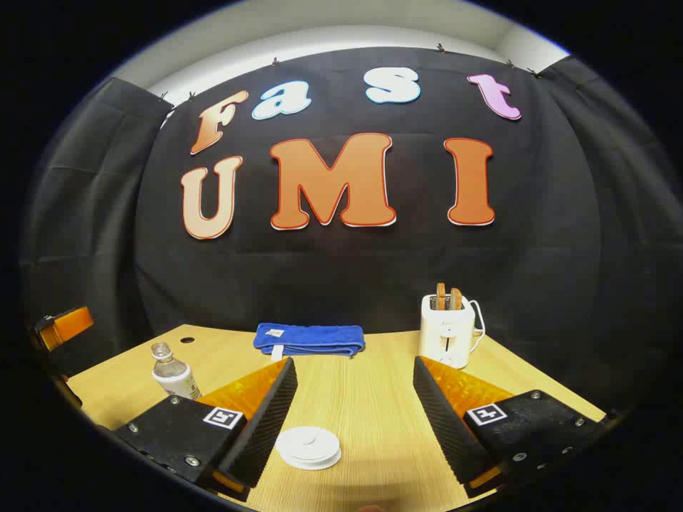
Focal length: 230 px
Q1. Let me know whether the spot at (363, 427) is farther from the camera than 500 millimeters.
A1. Nope

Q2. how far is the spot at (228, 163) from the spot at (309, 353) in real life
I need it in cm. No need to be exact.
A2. ~73 centimeters

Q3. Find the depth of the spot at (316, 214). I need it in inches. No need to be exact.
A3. ~26 inches

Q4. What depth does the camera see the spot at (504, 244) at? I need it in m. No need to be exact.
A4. ~0.58 meters

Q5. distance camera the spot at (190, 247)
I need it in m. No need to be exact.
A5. ~0.67 meters

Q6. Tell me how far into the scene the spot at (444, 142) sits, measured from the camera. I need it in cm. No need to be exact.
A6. ~56 centimeters

